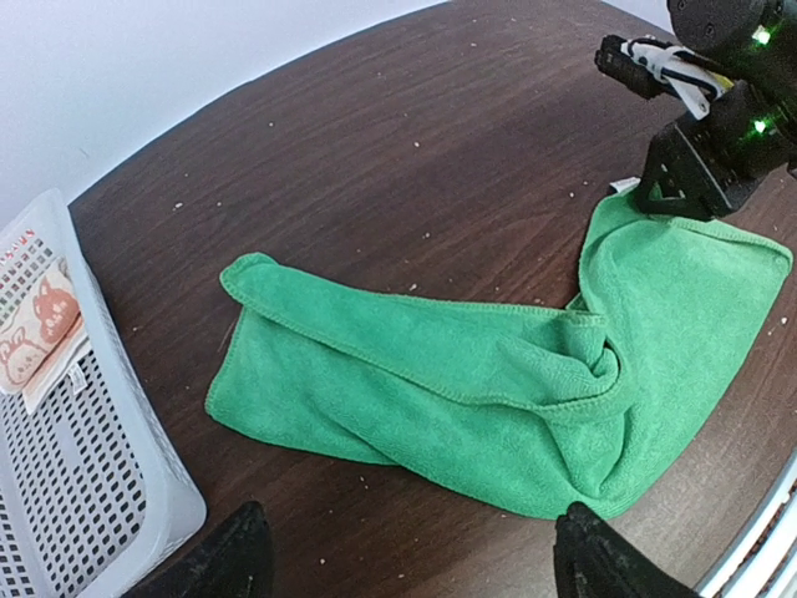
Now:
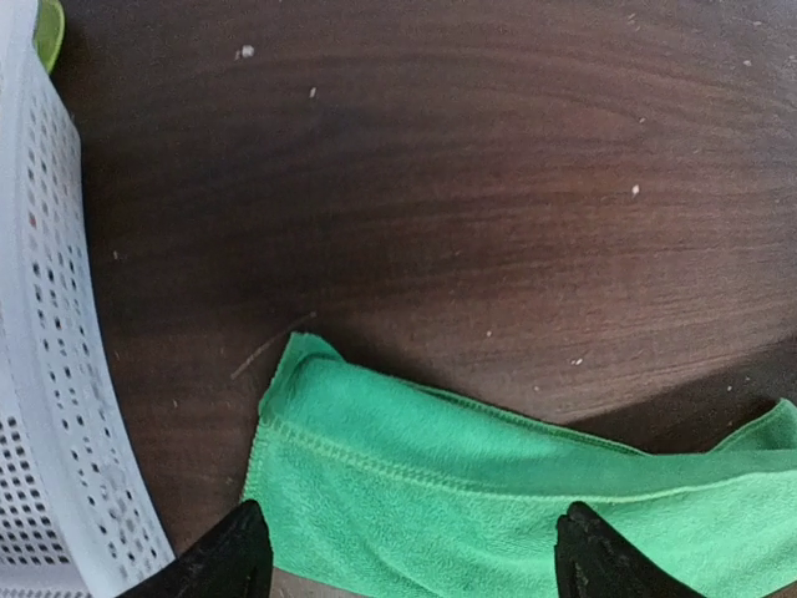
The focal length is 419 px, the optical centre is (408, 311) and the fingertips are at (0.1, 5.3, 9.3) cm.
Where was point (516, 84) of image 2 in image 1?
[323, 143]
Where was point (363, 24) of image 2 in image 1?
[230, 165]
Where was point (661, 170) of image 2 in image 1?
[431, 126]
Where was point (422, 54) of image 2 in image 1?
[268, 158]
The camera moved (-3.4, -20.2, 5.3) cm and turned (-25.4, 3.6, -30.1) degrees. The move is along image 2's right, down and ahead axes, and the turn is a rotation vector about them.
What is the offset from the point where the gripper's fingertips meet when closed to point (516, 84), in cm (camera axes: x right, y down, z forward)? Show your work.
In image 1: (323, 143)
Lens distortion: large, but it has little effect on this depth
Corrected for the turn = (323, 143) rotated by (25.4, -3.6, 30.1) degrees = (454, -178)
Disparity in y = -178 - 84 = -262 px
Pixels from centre = -178 - 311 = -489 px
Depth = (focal length * move down - pixels from centre * move ahead) / disparity = (419 * (-20.2) - (-489) * 5.3) / (-262) = (-8463.8 - (-2591.7)) / (-262) = -5872.1 / (-262) = 22.4 cm
Right of the camera ≈ 6.5 cm
Down from the camera ≈ -13.8 cm
Offset = (right, down, depth) - fingertips = (6.5, -13.8, 22.4) - (0.1, 5.3, 9.3) = (6.4, -19.1, 13.1) cm
Between the fingers? no
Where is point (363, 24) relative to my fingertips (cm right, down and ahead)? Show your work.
In image 1: (230, 165)
Lens distortion: large, but it has little effect on this depth
Corrected for the turn = (230, 165) rotated by (25.4, -3.6, 30.1) degrees = (323, -229)
Disparity in y = -229 - 24 = -253 px
Pixels from centre = -229 - 311 = -540 px
Depth = (focal length * move down - pixels from centre * move ahead) / disparity = (419 * (-20.2) - (-540) * 5.3) / (-253) = (-8463.8 - (-2862)) / (-253) = -5601.8 / (-253) = 22.1 cm
Right of the camera ≈ -2.9 cm
Down from the camera ≈ -18.1 cm
Offset = (right, down, depth) - fingertips = (-2.9, -18.1, 22.1) - (0.1, 5.3, 9.3) = (-3.0, -23.4, 12.8) cm
Between the fingers? no
